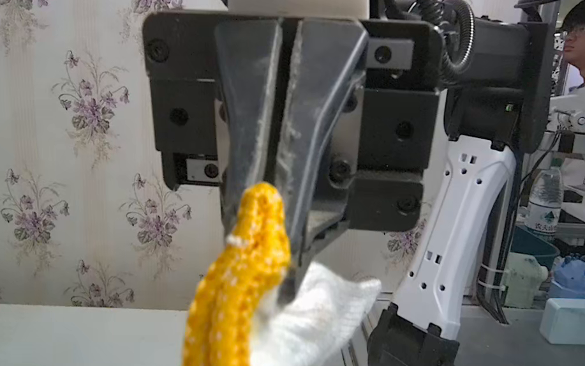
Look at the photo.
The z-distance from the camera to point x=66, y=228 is 29.7 in.
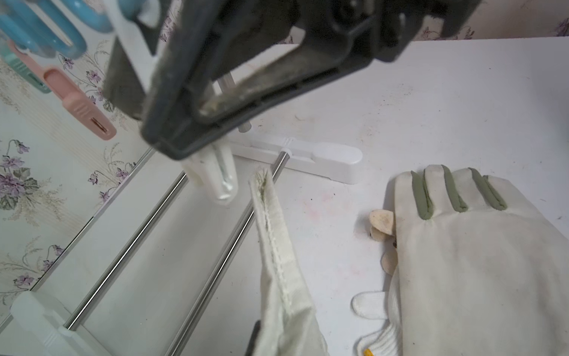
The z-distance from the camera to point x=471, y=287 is 9.6 in.
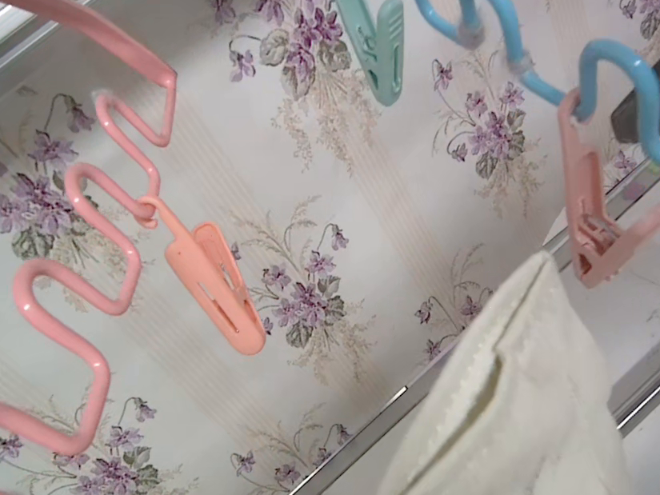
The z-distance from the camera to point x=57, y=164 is 14.7 in.
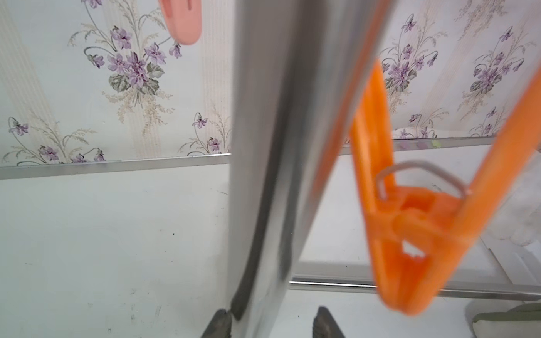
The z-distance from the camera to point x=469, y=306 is 12.0 in.
